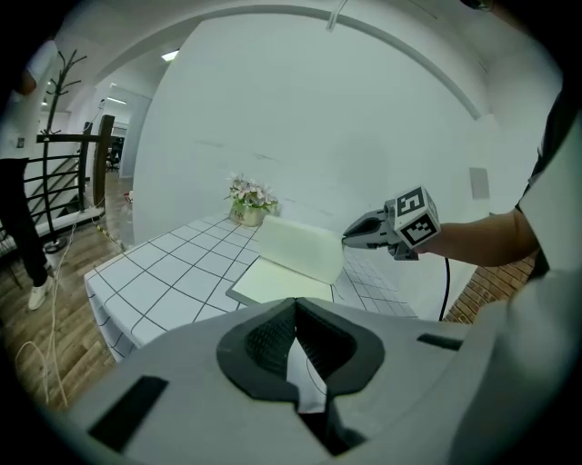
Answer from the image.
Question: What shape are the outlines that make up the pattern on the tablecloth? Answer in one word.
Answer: Square

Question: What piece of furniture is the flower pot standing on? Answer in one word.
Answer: Table

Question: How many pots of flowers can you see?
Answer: Just one

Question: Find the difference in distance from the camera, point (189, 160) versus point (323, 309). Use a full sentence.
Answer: Seen from the camera, point (189, 160) lies further off than point (323, 309) by about 52 cm.

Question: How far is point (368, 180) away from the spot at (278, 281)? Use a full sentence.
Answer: The estimated distance from the spot at (278, 281) to point (368, 180) is 63 cm.

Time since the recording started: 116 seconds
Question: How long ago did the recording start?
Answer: The recording started 116 seconds ago.

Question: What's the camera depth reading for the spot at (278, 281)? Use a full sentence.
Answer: Seen from the camera, the spot at (278, 281) lies at a depth of 30 cm.

